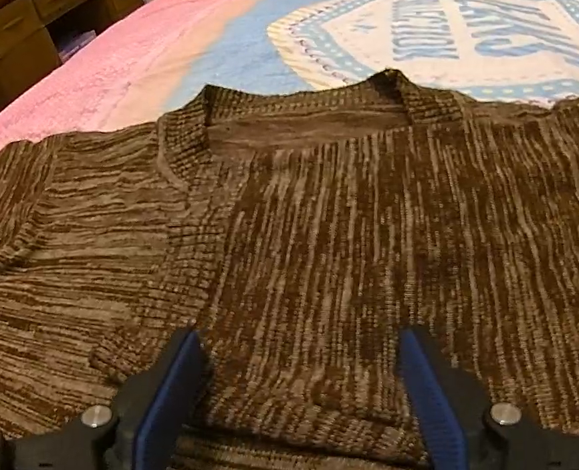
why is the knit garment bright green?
it isn't green, the knit garment is brown with lighter streaks.

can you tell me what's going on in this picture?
a brown, streaky knit garment is spread out and takes up most of the view, with some folds in it. behind it there's a colourful fabric with pink, peach, blue and white areas. two dark gripper fingers reach in from the bottom edge.

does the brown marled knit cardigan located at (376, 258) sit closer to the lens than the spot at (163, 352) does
No.

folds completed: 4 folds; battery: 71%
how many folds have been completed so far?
4 folds have been completed.

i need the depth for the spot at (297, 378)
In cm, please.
11.1 cm.

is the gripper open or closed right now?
it's open, with a clear gap between the two fingers.

